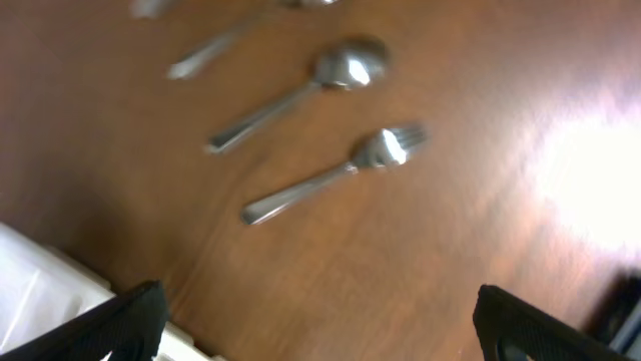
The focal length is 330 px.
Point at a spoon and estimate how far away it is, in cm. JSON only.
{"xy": [353, 65], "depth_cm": 29.3}
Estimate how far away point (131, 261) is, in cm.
32.2
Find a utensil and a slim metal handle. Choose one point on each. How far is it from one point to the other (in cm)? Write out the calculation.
Utensil: pixel (386, 151), depth: about 29.1 cm
Slim metal handle: pixel (267, 207), depth: about 30.4 cm
Difference in the image plane: about 11.9 cm
Depth difference = 30.4 - 29.1 = 1.3 cm
Straight-line distance = sqrt(difference in the image plane^2 + depth difference^2) = sqrt(11.9^2 + 1.3^2) = 12.0 cm
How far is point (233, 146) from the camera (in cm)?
30.8
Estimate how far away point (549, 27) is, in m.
0.274
